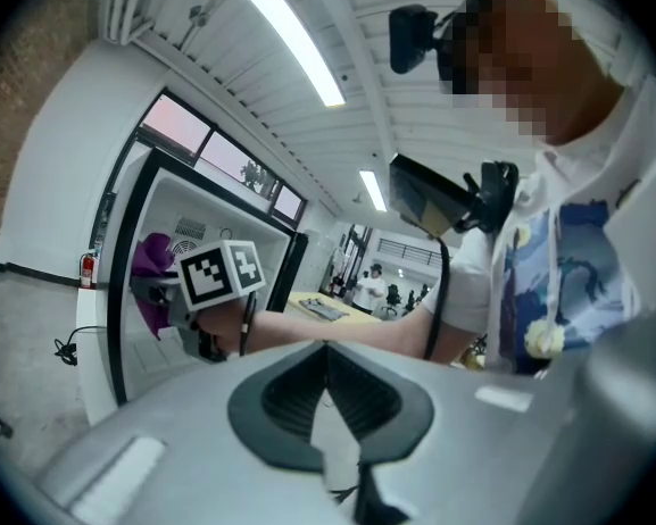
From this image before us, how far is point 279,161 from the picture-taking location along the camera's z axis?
231.4cm

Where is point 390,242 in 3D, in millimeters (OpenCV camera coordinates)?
(1534, -485, 4090)

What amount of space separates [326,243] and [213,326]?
334.4cm

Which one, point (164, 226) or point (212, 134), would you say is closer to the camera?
point (164, 226)

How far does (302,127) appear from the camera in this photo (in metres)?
1.72

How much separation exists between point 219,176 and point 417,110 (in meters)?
2.40

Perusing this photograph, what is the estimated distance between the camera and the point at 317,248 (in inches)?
127.23

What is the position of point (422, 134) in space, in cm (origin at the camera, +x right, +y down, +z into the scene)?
(89.2, -118.3, 127.5)

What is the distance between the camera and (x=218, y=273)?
0.530ft

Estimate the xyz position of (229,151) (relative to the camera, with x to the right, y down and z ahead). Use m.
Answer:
(-1.353, -1.539, 1.916)

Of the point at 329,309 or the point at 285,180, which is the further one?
the point at 285,180

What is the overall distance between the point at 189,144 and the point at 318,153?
5.548 feet

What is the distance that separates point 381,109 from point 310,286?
3.09 metres

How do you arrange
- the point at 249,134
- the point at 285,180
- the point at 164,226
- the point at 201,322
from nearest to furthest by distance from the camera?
the point at 201,322
the point at 164,226
the point at 249,134
the point at 285,180

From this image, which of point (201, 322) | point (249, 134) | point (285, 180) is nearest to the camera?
point (201, 322)

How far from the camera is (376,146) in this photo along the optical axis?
5.466 ft

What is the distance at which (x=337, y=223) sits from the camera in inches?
164.07

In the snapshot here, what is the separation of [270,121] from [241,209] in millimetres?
2270

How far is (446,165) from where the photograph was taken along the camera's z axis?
4.958ft

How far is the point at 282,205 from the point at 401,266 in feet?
9.84

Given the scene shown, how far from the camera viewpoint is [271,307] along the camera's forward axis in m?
0.42

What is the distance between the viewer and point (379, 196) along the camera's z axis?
7.103 feet

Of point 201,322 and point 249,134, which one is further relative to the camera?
point 249,134
